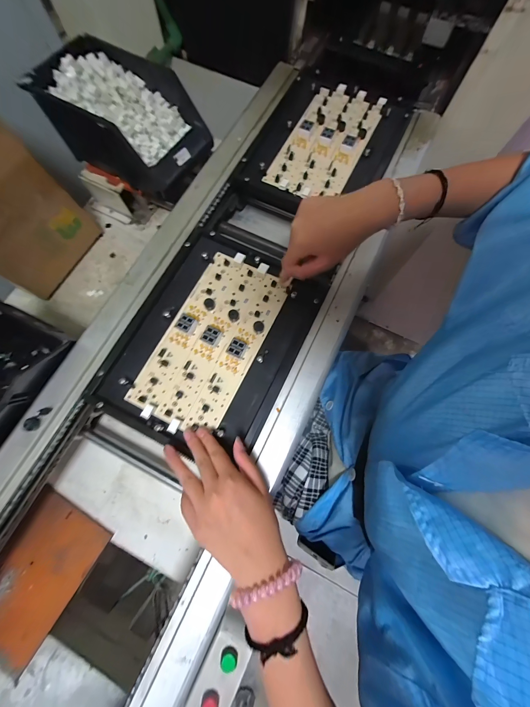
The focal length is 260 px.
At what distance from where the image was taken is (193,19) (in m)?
0.603

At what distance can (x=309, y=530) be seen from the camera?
1.624ft

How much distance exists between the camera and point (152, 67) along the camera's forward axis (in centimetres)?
43.3

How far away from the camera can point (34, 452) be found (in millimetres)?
337

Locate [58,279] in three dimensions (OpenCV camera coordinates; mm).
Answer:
(-401, -143, 513)

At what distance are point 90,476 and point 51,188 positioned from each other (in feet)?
1.585

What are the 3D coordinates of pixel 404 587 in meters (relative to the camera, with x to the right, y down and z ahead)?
(0.125, 0.210, 0.237)

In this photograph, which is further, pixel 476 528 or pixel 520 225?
pixel 520 225

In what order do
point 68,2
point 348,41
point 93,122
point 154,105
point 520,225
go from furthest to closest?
point 68,2 → point 348,41 → point 154,105 → point 93,122 → point 520,225

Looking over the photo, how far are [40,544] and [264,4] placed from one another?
103.9cm

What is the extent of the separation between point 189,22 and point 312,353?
83.9cm

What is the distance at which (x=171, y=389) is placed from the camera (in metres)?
0.363

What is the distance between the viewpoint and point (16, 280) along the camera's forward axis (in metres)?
0.463

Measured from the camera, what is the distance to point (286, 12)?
517 mm

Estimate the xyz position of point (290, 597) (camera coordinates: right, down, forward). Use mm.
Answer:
(24, 224, 243)

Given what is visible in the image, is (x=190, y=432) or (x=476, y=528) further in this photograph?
(x=190, y=432)

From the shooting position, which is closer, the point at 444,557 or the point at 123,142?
the point at 444,557

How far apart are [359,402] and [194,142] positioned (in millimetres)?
561

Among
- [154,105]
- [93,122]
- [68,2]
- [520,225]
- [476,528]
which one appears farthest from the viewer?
[68,2]

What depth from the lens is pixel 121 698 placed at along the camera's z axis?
0.359 metres

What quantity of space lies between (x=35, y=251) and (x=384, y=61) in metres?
0.793

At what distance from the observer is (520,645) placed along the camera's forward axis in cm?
14.3

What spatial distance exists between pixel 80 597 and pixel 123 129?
808 mm
